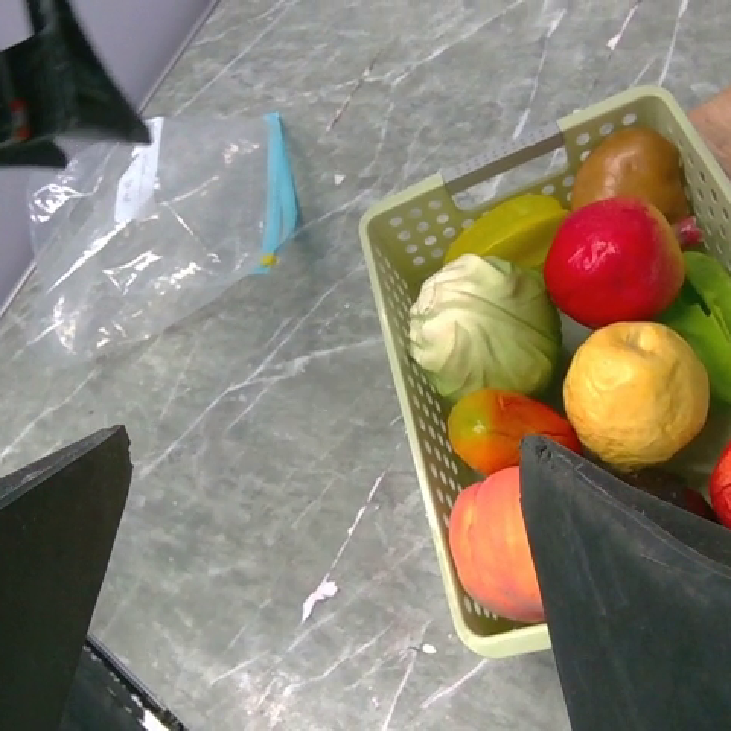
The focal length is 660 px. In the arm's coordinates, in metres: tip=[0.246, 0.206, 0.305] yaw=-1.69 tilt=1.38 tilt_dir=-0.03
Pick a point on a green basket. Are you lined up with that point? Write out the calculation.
Green basket: at (411, 224)
Spot straight below the gripper: (514, 583)
Gap right in the picture ≈ -0.050 m
Gap up in the picture ≈ 0.252 m
Picture right, in the arm's axes = (cos(yaw), sin(yaw)) = (cos(-1.69), sin(-1.69)) = (-0.119, -0.993)
Picture up, in the arm's axes = (-sin(yaw), cos(yaw)) = (0.993, -0.119)
Move = gap right × picture right + gap up × picture up = -0.050 × (-0.119, -0.993) + 0.252 × (0.993, -0.119) = (0.256, 0.020) m
New position = tip + move = (0.246, 0.206) + (0.256, 0.020) = (0.502, 0.226) m
Distance to move = √(0.256² + 0.020²) = 0.257 m
Lined up (within 0.02 m)? 0.257 ≥ 0.02, so no
